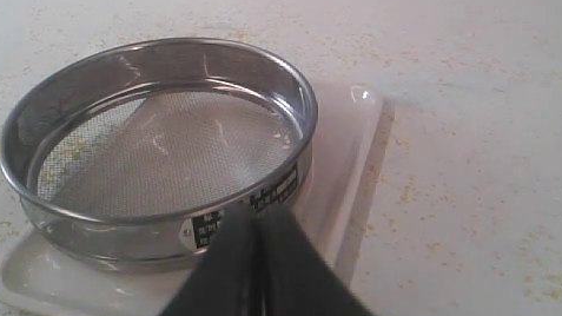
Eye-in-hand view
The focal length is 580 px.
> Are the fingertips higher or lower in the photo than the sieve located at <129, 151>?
lower
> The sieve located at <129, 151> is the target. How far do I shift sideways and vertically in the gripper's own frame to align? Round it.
9 centimetres to the left, 12 centimetres down
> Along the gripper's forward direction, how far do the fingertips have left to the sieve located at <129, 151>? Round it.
30 centimetres
